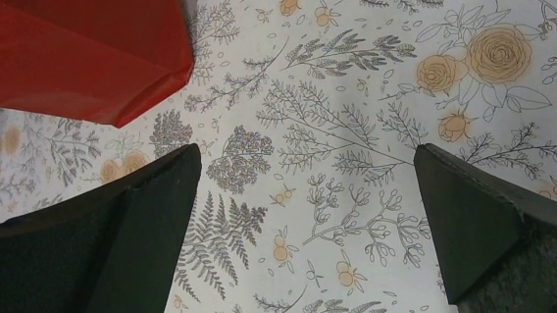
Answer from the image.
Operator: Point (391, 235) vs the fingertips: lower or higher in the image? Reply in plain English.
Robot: Point (391, 235) is lower in the image.
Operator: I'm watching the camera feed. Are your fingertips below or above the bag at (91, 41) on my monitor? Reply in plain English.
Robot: The fingertips appear below the bag at (91, 41) in the photo.
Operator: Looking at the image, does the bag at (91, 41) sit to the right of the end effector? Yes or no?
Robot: No
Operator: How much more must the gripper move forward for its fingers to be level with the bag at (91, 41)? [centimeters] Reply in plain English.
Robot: The bag at (91, 41) is 14.1 centimetres ahead.
